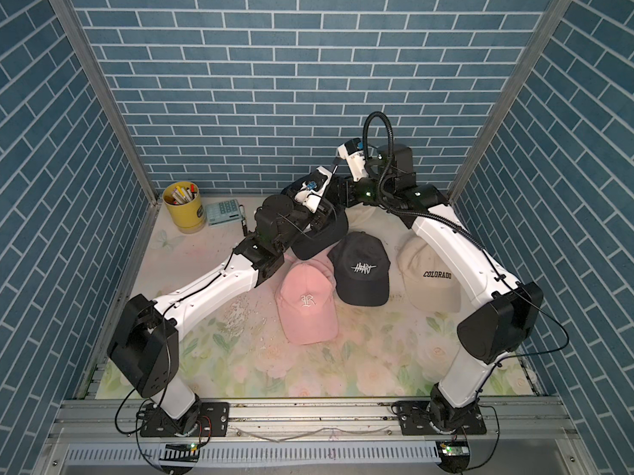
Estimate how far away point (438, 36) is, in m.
0.830
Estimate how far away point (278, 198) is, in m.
0.585
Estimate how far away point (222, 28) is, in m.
0.813
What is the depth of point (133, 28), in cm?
81.6
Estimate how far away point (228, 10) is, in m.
0.780
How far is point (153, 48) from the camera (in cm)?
85.0
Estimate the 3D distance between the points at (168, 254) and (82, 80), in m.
0.562
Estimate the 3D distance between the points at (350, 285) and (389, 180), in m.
0.444
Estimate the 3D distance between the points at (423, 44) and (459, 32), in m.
0.090
